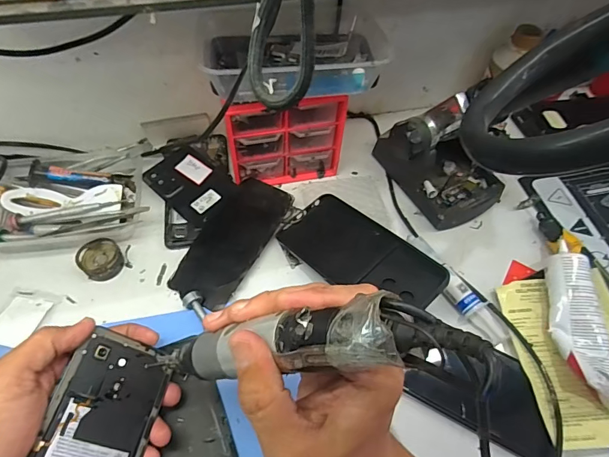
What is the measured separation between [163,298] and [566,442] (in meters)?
0.38

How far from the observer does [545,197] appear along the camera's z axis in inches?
19.33

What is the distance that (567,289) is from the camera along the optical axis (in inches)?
15.22

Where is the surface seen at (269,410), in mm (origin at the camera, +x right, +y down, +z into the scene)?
(-17, 88, 196)

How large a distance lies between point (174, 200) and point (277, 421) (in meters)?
0.32

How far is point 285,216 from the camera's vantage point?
44.8cm

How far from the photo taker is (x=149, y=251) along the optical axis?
0.43 metres

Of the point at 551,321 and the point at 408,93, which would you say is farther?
the point at 408,93

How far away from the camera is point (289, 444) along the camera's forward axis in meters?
0.20

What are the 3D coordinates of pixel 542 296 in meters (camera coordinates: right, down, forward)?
(0.237, 0.068, 0.405)

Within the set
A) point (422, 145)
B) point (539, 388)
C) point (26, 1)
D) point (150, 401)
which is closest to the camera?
point (26, 1)

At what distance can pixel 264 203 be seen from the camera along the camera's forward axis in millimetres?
455

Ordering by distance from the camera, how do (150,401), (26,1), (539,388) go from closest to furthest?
(26,1), (150,401), (539,388)

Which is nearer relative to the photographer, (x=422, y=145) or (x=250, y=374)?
(x=250, y=374)

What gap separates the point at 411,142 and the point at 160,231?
28.2 centimetres

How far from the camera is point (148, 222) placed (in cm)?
44.6

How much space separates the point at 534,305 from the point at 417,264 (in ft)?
0.44

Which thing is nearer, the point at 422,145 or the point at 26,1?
the point at 26,1

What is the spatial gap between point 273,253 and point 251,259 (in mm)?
29

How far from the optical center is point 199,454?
0.32 meters

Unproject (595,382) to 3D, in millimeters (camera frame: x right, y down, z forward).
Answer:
(238, 126, 333)

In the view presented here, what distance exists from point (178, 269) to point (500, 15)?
46.9 cm

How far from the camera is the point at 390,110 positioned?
563 millimetres
